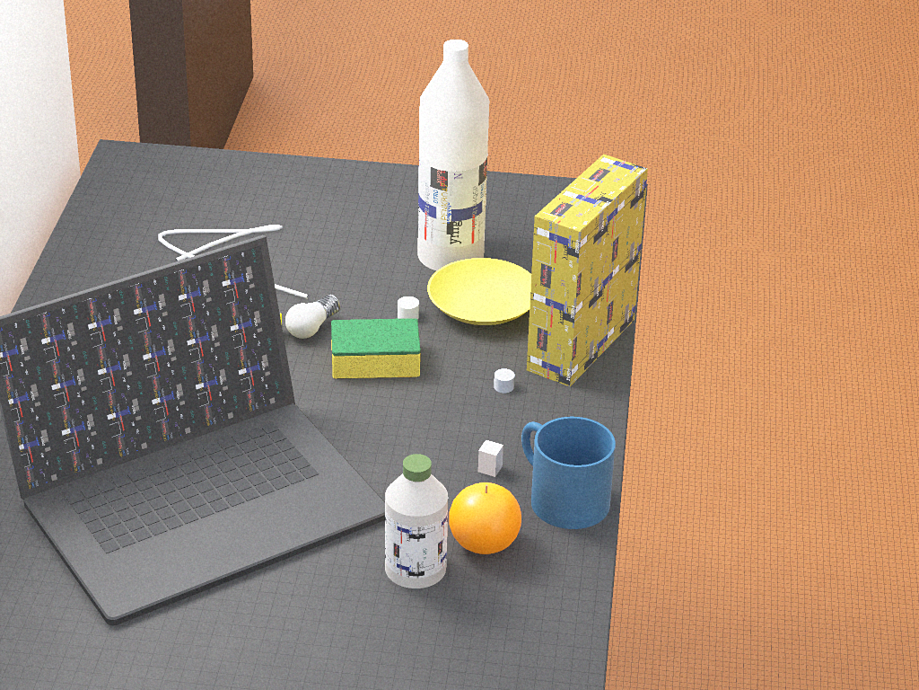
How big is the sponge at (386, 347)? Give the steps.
Physical size ≈ 10.5 cm
Opposite edges: (332, 349), (419, 347)
Apparent size = √((419 - 332)² + (349 - 347)²) = 87 px
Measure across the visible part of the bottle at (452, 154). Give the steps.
Physical size ≈ 8.6 cm
Opposite edges: (419, 154), (487, 155)
Apparent size = √((487 - 419)² + (155 - 154)²) = 68 px
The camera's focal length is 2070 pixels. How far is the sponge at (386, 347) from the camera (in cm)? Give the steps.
Depth = focal length · physical size / apparent size = 2070 · 10.5 / 87 = 249.8 cm
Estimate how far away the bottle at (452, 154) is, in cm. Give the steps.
Depth = focal length · physical size / apparent size = 2070 · 8.6 / 68 = 261.8 cm
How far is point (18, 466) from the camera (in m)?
2.297
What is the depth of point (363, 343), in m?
2.514
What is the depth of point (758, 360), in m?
4.039
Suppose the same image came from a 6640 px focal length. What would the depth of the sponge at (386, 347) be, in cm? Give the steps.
Depth = focal length · physical size / apparent size = 6640 · 10.5 / 87 = 801.4 cm
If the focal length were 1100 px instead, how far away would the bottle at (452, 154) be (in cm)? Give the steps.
Depth = focal length · physical size / apparent size = 1100 · 8.6 / 68 = 139.1 cm
